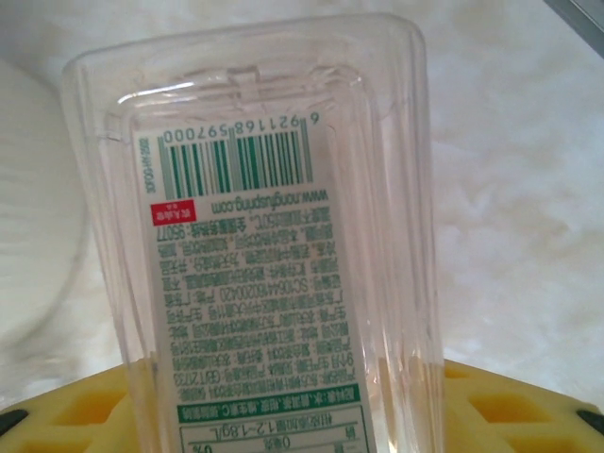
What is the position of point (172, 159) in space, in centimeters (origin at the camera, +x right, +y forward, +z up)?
(-2.2, 6.3, 1.2)

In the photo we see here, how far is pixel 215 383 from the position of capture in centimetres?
6.3

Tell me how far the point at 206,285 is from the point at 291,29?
0.207 m

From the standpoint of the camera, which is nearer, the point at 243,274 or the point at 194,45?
the point at 243,274

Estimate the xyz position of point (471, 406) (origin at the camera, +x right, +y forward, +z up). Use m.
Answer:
(0.031, 0.066, -0.032)

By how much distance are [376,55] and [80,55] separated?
20.7cm

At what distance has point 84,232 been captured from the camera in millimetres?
253

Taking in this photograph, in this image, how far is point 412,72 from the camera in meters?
0.204

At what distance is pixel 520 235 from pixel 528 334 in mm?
48

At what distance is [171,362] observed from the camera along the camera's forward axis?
0.065m

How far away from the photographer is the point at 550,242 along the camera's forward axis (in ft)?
0.587

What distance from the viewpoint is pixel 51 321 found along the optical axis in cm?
25.3

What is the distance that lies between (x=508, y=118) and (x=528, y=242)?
0.064m

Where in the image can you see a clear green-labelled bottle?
[284,237]

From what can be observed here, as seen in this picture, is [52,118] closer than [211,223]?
No

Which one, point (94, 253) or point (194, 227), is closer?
point (194, 227)

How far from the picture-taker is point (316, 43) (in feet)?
0.722

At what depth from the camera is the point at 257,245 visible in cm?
6.3
